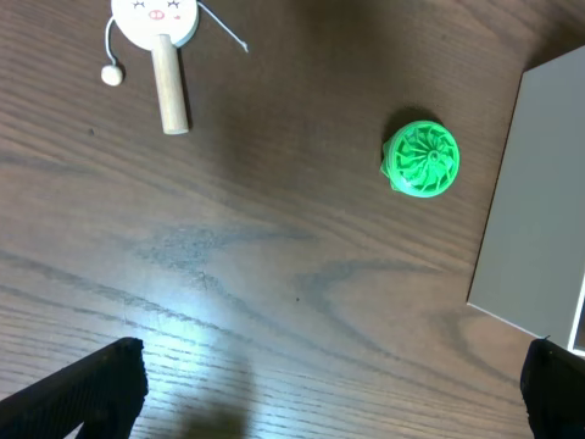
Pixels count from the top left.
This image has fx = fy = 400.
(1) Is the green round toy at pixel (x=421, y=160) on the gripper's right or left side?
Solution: Right
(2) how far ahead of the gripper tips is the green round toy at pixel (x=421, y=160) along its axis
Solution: About 7.3 inches
